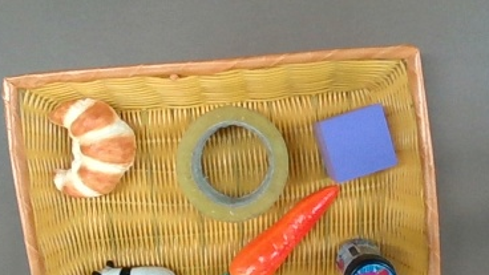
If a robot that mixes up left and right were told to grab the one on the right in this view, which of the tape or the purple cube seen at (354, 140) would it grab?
The tape.
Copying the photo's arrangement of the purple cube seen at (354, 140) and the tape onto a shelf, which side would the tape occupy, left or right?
Left.
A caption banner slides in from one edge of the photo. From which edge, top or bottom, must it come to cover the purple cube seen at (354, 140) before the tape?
Top.
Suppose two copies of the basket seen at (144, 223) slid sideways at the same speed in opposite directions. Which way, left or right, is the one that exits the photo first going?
Left.
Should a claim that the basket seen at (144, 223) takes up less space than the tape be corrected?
Yes.
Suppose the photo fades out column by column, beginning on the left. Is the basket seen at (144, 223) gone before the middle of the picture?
Yes.
